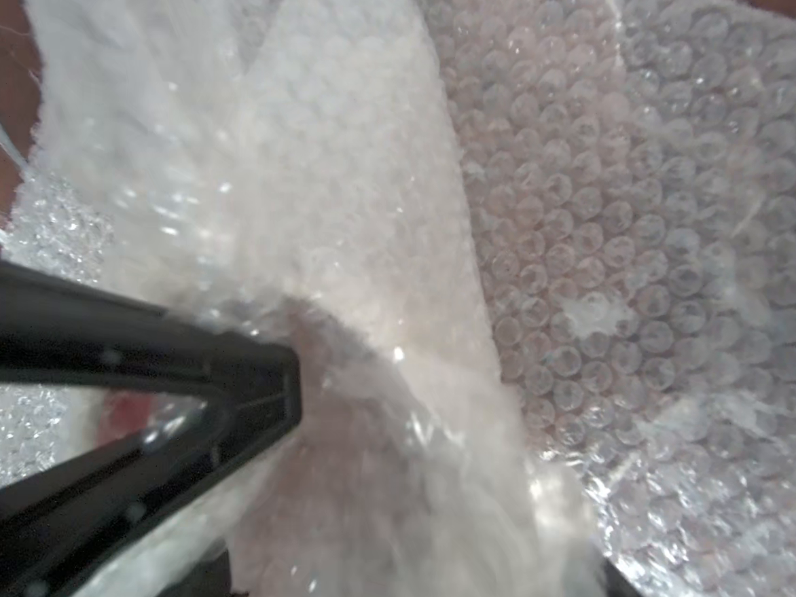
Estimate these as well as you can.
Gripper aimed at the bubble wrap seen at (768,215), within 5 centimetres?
No
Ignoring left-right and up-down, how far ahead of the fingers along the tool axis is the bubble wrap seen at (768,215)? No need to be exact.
Roughly 7 centimetres
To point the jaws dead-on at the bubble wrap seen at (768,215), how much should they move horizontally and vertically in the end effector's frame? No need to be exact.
11 centimetres to the right / 5 centimetres up
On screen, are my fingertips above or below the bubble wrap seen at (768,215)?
Below
